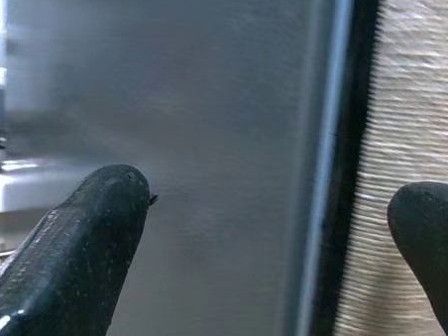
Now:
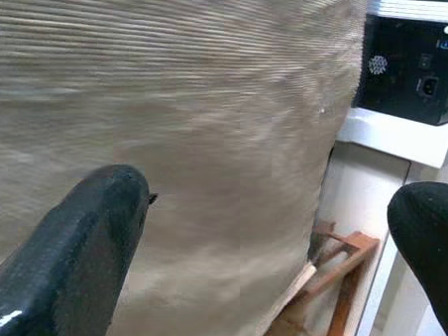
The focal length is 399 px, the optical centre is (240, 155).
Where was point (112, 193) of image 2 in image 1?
on the gripper
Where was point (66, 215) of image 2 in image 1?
on the gripper
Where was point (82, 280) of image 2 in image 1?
on the gripper
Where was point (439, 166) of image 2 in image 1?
out of view
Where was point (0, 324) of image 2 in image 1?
on the gripper
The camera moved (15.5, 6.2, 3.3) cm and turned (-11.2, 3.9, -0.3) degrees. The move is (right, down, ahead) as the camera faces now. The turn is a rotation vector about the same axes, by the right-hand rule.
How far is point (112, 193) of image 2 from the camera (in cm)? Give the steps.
In image 1: it moves with the camera, so can't triangulate
Depth ≈ 8.1 cm
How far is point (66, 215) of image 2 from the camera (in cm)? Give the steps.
In image 1: it moves with the camera, so can't triangulate
Depth ≈ 6.9 cm
